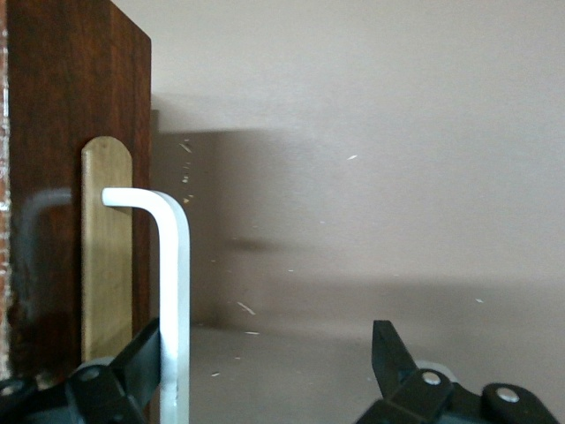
Q: depth of the spot at pixel (31, 345)
(Unit: inches) Roughly is fine.
A: 5in
Q: Need to know if the spot at pixel (468, 264) is further from the camera than the spot at pixel (111, 86).
A: yes
Q: The spot at pixel (202, 283) is how far from the camera? (Unit: inches) Roughly is fine.
A: 11in
Q: Estimate the camera's range to the spot at pixel (514, 109). (Unit: inches) Roughly is fine.
A: 10in
Q: Tell me: the spot at pixel (87, 316) or the spot at pixel (516, 71), which is nearer the camera?
A: the spot at pixel (87, 316)
Q: From the spot at pixel (516, 71), how far is the spot at pixel (514, 109)? (Unit: inches) Roughly is fine.
A: 1in
